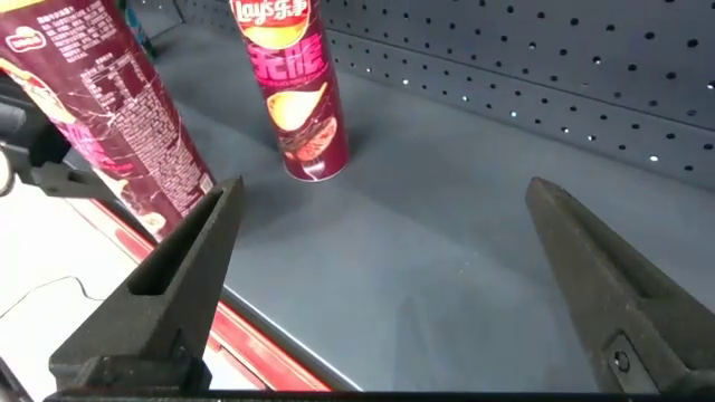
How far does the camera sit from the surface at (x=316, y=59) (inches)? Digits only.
10.2

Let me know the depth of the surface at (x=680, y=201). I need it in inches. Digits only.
12.2

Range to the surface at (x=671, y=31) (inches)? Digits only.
11.1

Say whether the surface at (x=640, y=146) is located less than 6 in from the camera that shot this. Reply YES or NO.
NO

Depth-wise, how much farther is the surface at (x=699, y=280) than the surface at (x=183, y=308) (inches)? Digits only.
7.0

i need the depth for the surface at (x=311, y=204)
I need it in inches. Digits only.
12.9

